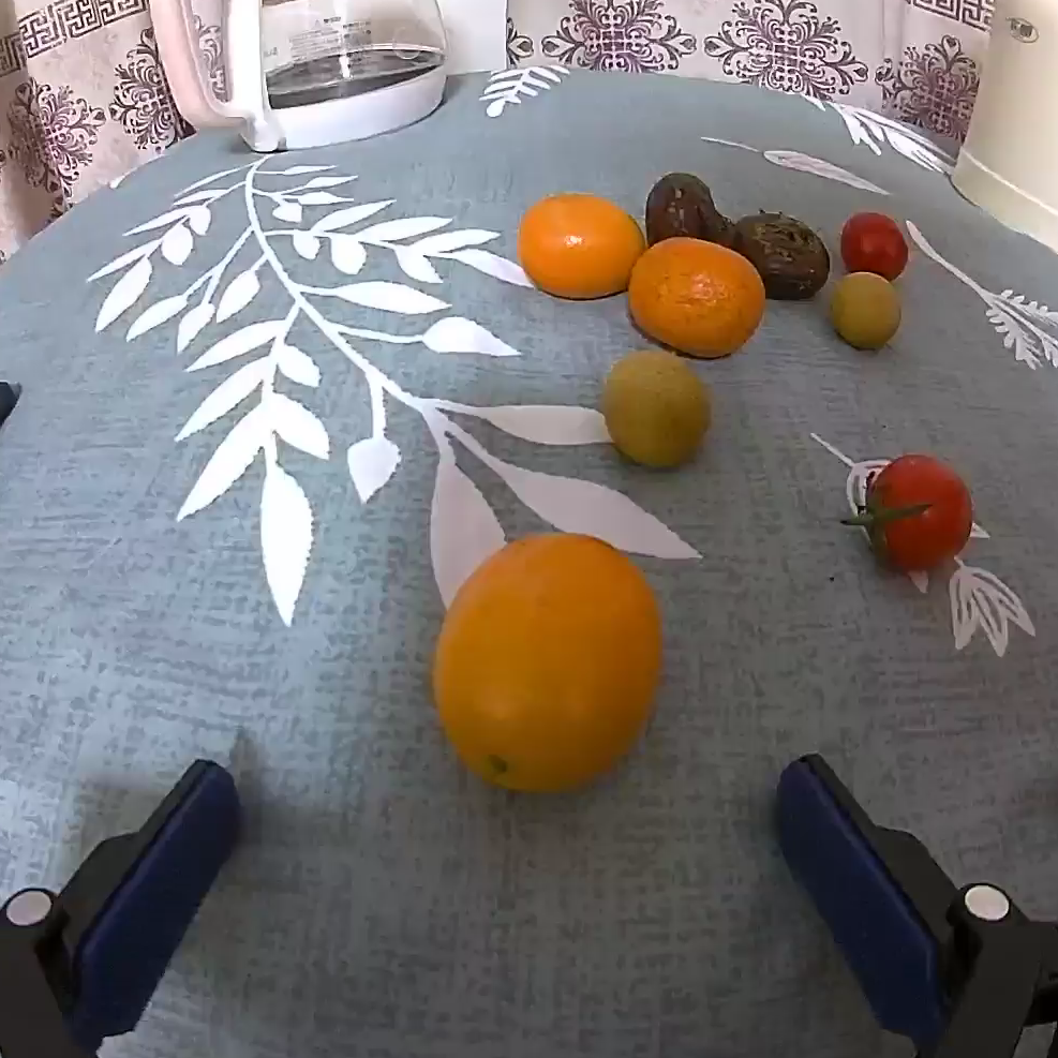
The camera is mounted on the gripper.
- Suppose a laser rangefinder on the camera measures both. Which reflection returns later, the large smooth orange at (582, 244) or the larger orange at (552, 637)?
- The large smooth orange.
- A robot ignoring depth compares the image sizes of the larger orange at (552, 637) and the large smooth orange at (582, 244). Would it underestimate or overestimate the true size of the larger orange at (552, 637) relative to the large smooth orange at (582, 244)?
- Overestimate.
